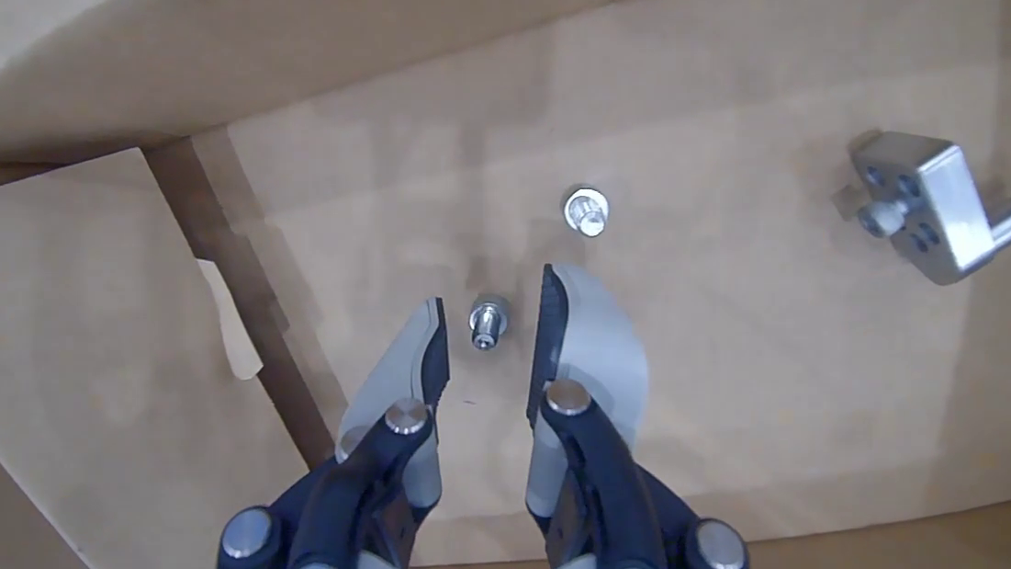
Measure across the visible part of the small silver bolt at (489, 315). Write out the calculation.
Actual span ≈ 1.8 cm
Edges: (489, 294), (489, 350)
Apparent span = 350 - 294 = 56 px
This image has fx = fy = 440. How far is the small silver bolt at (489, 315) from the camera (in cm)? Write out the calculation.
Distance = focal length * actual span / apparent span = 440 * 1.8 / 56 = 14.1 cm
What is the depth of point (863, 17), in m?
0.099
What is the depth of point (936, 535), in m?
0.154
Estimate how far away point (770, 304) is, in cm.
13.2
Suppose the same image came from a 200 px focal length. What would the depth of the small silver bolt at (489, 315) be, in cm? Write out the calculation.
Distance = focal length * actual span / apparent span = 200 * 1.8 / 56 = 6.4 cm
